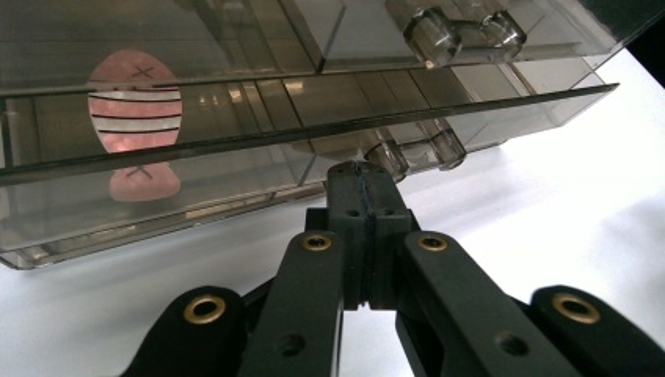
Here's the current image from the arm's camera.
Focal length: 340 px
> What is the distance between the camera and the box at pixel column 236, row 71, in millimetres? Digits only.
66
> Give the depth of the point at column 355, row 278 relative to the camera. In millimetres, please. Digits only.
81
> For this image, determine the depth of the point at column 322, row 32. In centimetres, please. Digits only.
6.8
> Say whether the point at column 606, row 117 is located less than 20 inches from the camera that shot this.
Yes.
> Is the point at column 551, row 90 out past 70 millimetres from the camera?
Yes.
